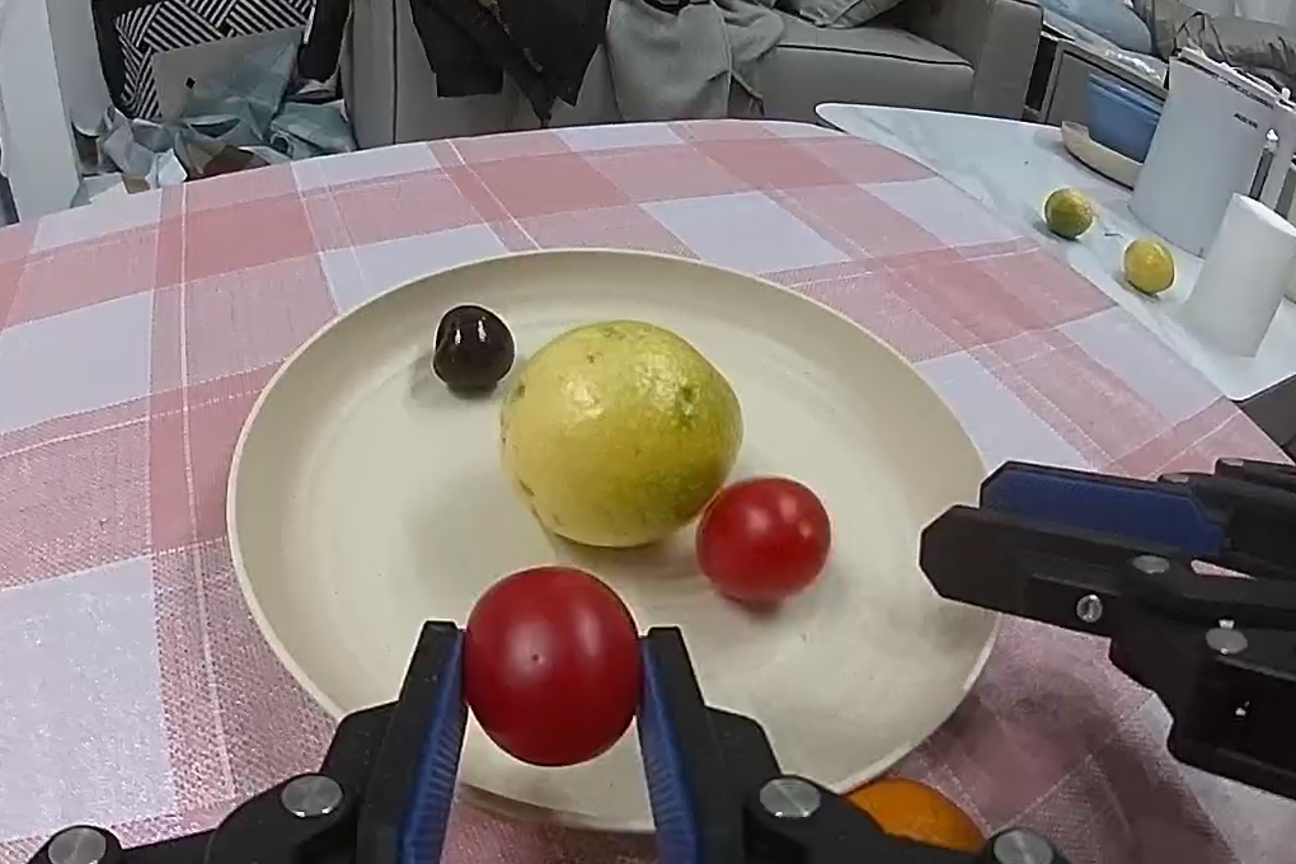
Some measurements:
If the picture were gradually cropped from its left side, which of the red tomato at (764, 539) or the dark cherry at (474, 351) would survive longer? the red tomato
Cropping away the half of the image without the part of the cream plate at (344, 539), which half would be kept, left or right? left
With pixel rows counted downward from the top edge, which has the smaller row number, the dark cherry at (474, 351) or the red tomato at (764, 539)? the dark cherry
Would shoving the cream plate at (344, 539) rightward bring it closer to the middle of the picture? yes
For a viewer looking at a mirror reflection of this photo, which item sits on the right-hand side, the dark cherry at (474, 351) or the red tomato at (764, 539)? the dark cherry
